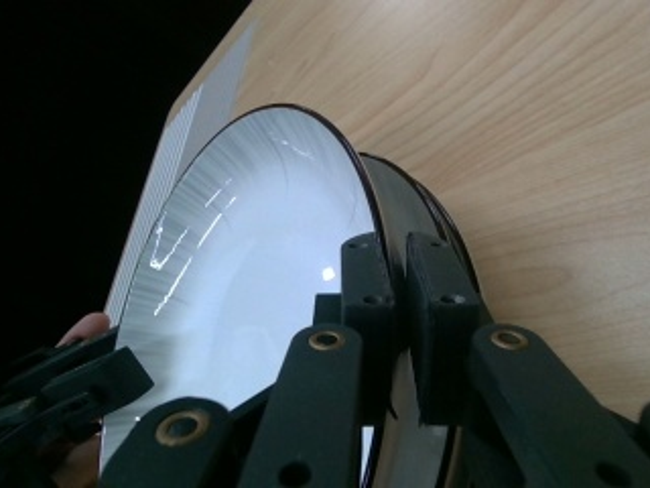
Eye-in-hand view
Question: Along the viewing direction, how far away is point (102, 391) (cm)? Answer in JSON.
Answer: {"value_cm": 20}

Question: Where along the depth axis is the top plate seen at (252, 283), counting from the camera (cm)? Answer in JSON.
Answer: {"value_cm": 20}

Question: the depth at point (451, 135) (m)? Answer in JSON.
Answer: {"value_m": 0.19}

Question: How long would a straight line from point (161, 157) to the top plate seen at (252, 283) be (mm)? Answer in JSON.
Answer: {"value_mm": 569}

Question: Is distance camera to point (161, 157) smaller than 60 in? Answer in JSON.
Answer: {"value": true}

